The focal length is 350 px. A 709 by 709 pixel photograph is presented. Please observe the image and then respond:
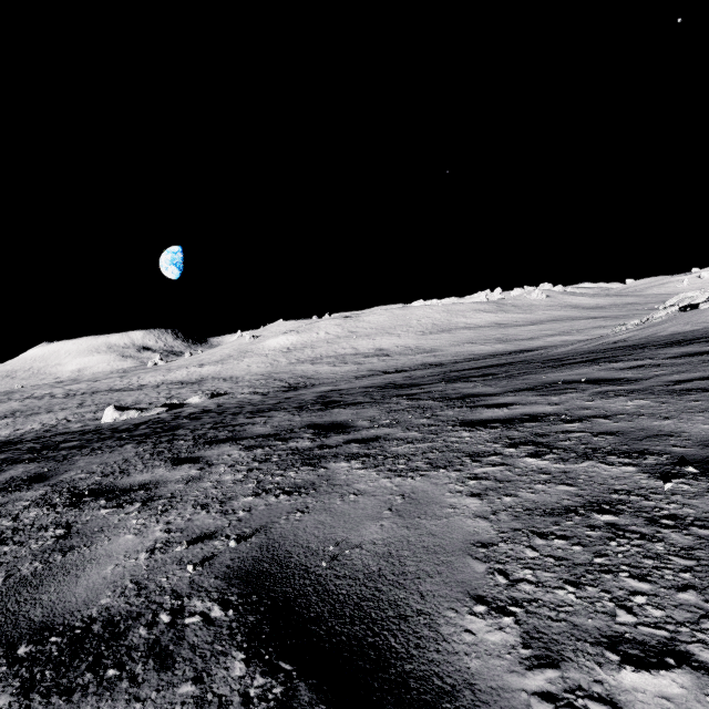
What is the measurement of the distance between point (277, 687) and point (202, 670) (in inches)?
11.2

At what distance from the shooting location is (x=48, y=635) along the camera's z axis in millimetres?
1424

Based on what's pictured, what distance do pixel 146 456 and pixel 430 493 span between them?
479 centimetres

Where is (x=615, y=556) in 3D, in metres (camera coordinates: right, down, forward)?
(0.98, 0.76, 1.33)

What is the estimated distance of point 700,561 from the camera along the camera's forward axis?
4.05 ft

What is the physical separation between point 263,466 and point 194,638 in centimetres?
232

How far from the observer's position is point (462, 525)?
5.73 ft

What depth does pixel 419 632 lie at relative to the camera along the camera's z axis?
1126 millimetres

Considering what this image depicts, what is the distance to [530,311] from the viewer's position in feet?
246

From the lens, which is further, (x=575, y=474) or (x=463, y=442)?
(x=463, y=442)

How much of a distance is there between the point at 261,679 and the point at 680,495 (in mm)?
1956

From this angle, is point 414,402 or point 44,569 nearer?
point 44,569

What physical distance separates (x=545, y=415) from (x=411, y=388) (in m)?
5.79

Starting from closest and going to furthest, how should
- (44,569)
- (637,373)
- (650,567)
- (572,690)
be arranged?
(572,690), (650,567), (44,569), (637,373)

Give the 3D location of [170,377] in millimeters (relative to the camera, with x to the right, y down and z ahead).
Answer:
(-33593, 4136, 64562)

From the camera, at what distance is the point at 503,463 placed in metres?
2.52

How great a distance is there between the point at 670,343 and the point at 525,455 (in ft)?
27.3

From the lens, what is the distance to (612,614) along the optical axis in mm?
1071

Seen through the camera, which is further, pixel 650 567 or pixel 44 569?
pixel 44 569

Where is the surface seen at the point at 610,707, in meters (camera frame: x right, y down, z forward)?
(0.59, 0.81, 0.81)

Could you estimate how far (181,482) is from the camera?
11.4 feet

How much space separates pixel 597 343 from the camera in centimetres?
1390

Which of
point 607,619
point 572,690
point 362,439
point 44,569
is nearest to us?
point 572,690
